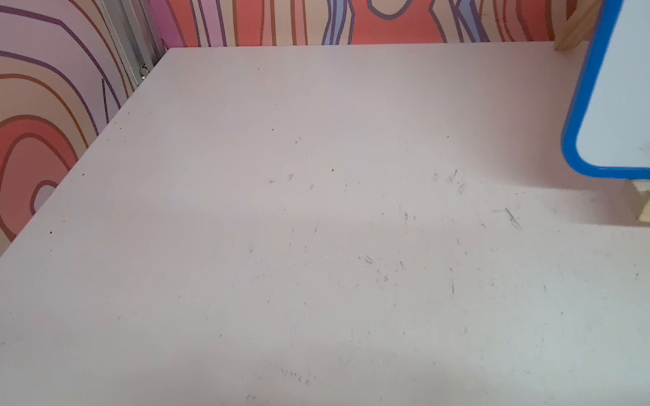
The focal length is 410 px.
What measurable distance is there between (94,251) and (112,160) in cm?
8.8

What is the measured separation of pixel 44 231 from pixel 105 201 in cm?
4.1

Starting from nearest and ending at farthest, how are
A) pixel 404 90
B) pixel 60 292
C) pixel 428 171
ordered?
pixel 60 292, pixel 428 171, pixel 404 90

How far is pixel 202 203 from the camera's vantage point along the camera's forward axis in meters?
0.269

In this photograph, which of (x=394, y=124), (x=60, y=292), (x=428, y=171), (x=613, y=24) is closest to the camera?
(x=613, y=24)

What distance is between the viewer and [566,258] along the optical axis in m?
0.217

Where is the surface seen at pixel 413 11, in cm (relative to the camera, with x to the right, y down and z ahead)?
(8.0, -16.3, 39.9)

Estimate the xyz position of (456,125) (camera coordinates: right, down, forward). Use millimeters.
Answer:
(93, -50, 303)

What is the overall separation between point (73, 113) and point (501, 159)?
349 millimetres

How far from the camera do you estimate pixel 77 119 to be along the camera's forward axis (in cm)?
36.6

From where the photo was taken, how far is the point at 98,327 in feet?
0.684

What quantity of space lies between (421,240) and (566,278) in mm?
72

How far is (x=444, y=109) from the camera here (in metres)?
0.319

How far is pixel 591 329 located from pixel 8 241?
0.370 m

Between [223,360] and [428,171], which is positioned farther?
[428,171]

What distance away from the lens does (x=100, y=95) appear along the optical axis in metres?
0.397

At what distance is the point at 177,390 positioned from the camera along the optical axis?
0.182 meters

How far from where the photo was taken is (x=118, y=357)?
196 mm

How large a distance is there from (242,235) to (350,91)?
161 mm

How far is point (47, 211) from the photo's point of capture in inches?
10.77

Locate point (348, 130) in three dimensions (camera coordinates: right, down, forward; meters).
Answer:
(0.017, -0.048, 0.311)

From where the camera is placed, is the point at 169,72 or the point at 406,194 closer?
the point at 406,194

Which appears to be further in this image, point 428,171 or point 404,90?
point 404,90
